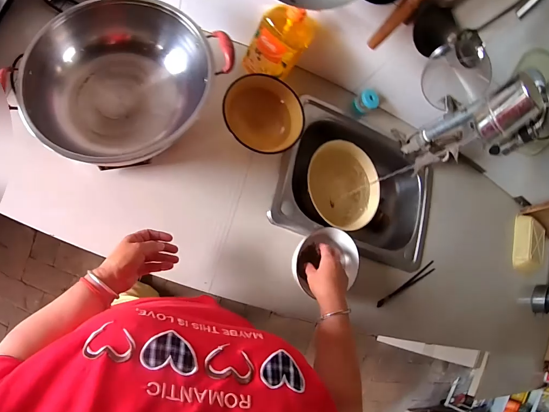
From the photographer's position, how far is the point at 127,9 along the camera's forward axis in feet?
1.528

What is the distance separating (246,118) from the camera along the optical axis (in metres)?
0.726

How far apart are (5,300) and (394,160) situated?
1574mm

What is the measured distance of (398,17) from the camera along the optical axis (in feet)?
1.559

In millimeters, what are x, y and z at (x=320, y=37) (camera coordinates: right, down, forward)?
(128, -388, 710)

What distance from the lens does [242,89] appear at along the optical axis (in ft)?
2.306

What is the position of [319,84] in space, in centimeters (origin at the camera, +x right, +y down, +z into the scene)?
(13.1, -31.5, 83.8)

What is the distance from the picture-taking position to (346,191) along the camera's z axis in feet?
2.935

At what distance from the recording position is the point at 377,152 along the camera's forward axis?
870mm

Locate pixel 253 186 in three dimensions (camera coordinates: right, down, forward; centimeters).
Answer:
(-4.5, -4.3, 72.4)

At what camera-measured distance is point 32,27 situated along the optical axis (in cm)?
63.4

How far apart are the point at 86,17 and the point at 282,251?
61.4cm

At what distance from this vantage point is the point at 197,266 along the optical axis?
0.666 m

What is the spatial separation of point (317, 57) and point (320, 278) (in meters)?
0.522

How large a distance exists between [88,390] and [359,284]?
74.8 centimetres

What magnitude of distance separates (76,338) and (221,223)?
18.55 inches

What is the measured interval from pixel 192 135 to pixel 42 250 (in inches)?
37.39

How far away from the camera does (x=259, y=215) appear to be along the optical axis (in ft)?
2.376
